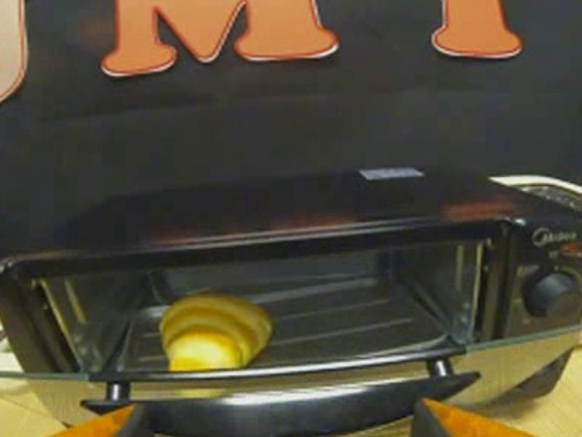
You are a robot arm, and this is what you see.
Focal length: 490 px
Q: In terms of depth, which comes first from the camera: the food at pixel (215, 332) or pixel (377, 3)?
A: the food at pixel (215, 332)
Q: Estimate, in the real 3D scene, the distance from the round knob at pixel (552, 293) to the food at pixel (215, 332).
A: 21.5 cm
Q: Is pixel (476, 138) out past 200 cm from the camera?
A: no
